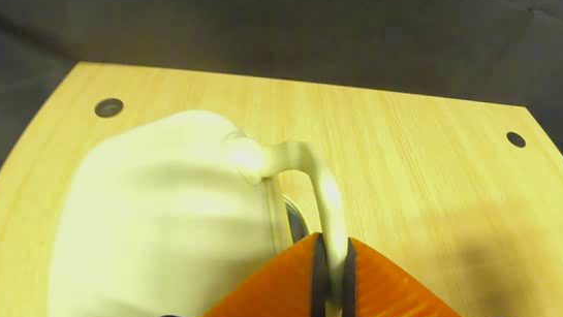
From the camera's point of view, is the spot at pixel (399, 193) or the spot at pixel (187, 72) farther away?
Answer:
spot at pixel (187, 72)
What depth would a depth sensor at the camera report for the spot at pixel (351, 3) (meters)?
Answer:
0.483
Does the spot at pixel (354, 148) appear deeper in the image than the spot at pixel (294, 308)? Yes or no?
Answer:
yes
